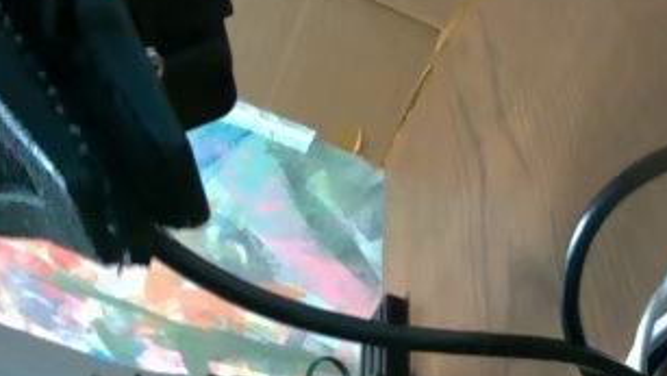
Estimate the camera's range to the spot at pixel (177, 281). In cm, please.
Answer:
roughly 121.4 centimeters
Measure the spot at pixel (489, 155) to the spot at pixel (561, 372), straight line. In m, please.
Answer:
roughly 0.267 meters
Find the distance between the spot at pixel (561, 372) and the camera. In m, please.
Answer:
roughly 0.365 meters
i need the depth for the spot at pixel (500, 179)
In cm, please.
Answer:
roughly 55.8 centimeters
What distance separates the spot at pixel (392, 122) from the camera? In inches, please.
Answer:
roughly 39.2 inches
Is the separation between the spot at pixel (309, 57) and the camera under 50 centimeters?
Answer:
no
